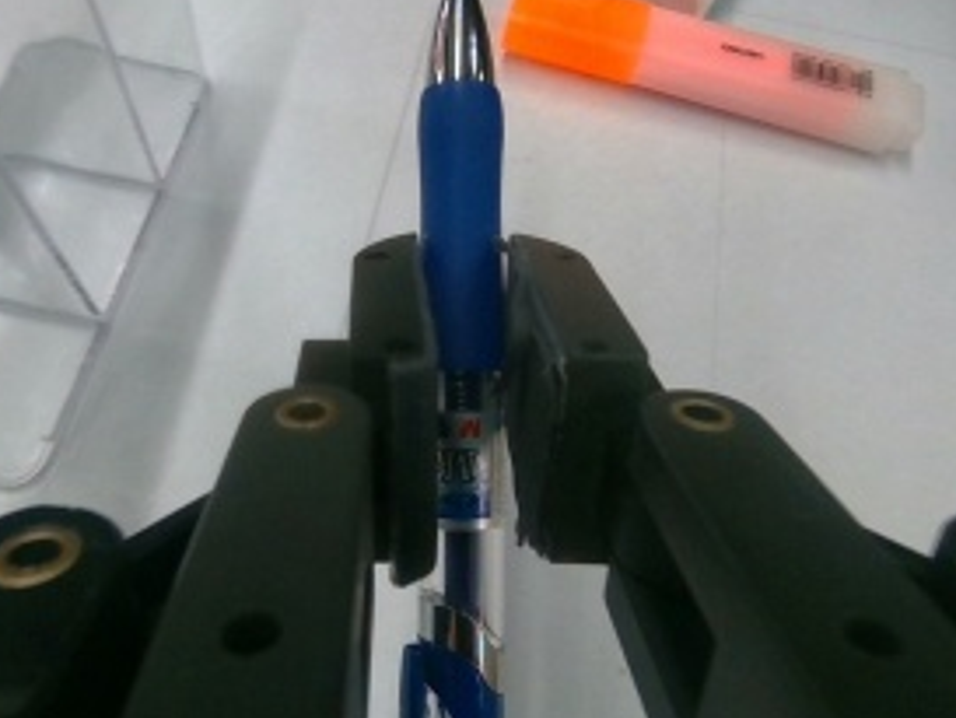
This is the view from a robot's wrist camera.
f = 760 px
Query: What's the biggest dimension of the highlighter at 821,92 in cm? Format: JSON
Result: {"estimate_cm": 11.9}
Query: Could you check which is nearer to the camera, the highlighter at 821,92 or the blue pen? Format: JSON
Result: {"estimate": "blue pen"}
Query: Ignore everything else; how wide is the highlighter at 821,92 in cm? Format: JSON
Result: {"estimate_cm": 2.1}
